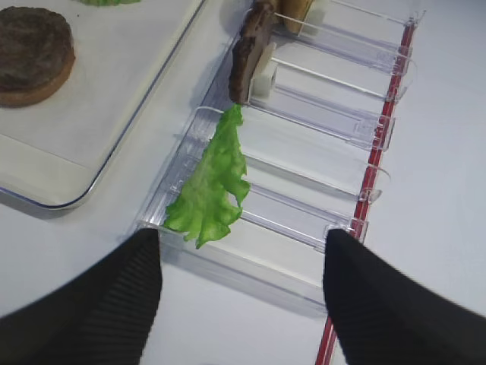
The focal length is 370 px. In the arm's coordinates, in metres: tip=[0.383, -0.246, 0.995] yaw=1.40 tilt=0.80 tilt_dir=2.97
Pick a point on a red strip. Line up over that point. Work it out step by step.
Red strip: at (326, 349)
Spot straight below the gripper: (240, 300)
Gap right in the image ≈ 0.068 m
Gap up in the image ≈ -0.034 m
Image right, in the arm's axes = (cos(yaw), sin(yaw)) = (cos(1.40), sin(1.40)) = (0.170, 0.985)
Image up, in the arm's axes = (-sin(yaw), cos(yaw)) = (-0.985, 0.170)
Move = gap right * image right + gap up * image up = 0.068 * (0.170, 0.985) + (-0.034) * (-0.985, 0.170) = (0.045, 0.061) m
New position = tip + move = (0.383, -0.246) + (0.045, 0.061) = (0.428, -0.185) m
Distance to move = sqrt(0.045^2 + 0.061^2) = 0.076 m
Lined up to begin with (within 0.02 m)? 0.076 >= 0.02, so no
